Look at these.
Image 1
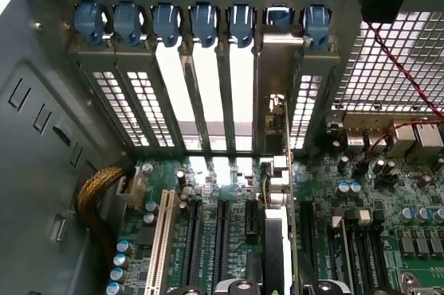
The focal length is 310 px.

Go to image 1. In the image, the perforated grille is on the left.
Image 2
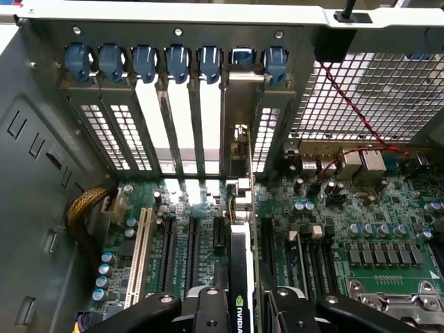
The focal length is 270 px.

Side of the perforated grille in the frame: left.
